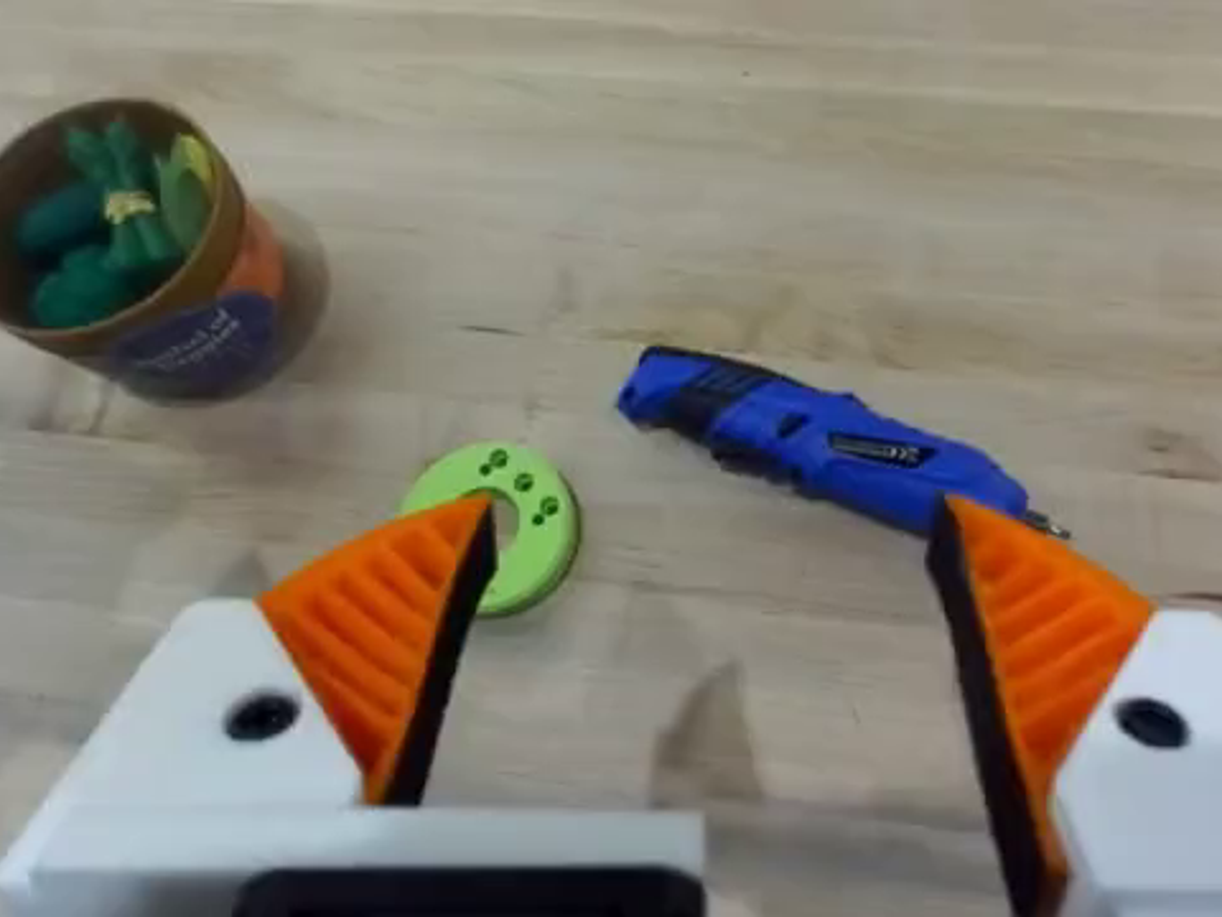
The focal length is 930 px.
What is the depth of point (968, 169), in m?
0.533
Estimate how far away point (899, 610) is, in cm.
44.8
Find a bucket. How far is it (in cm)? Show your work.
Location: (189, 342)
Edges: (82, 362), (192, 121)
Span in pixels = sqrt((192 - 82)^2 + (362 - 121)^2) = 265 px
True span: about 12.9 cm
Distance = focal length * true span / span in pixels = 930 * 12.9 / 265 = 45.3 cm
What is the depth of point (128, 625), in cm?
47.1
